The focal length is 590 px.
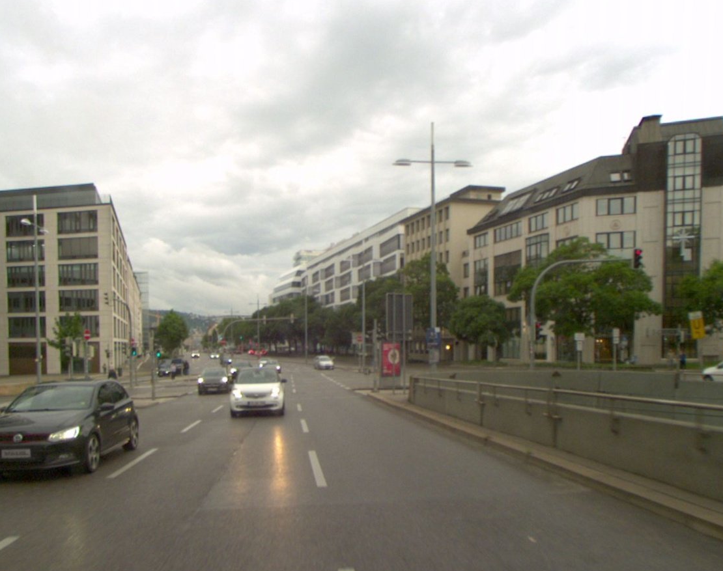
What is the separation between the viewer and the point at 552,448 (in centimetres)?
906

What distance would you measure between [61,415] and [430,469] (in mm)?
5877

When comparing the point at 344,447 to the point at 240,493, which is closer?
the point at 240,493

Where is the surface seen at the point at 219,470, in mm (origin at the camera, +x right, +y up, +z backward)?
(-2336, -3005, -9111)

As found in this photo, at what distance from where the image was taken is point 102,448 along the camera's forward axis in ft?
29.6

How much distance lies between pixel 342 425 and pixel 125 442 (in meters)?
6.62

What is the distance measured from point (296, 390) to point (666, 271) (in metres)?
46.7

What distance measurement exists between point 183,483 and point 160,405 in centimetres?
1689

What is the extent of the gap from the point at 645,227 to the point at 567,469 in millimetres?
62801

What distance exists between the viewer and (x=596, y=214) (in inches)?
2604

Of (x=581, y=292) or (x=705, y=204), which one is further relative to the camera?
(x=705, y=204)

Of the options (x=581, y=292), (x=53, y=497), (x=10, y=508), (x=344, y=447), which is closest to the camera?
(x=10, y=508)

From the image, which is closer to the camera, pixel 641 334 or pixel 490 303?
pixel 641 334

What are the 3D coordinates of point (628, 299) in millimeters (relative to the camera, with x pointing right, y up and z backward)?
(22265, -1621, -53202)

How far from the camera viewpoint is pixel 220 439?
1303 cm

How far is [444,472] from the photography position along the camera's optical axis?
858 centimetres

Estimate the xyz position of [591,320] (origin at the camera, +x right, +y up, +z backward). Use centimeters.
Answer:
(2110, -366, -5812)

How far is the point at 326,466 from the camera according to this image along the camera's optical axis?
9346 millimetres

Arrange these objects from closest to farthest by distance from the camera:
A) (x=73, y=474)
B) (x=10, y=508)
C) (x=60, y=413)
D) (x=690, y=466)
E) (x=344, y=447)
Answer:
(x=690, y=466)
(x=10, y=508)
(x=73, y=474)
(x=60, y=413)
(x=344, y=447)

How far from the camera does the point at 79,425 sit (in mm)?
8347

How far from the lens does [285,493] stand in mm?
7444

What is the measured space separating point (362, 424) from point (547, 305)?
47.1 metres

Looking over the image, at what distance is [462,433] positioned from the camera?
487 inches
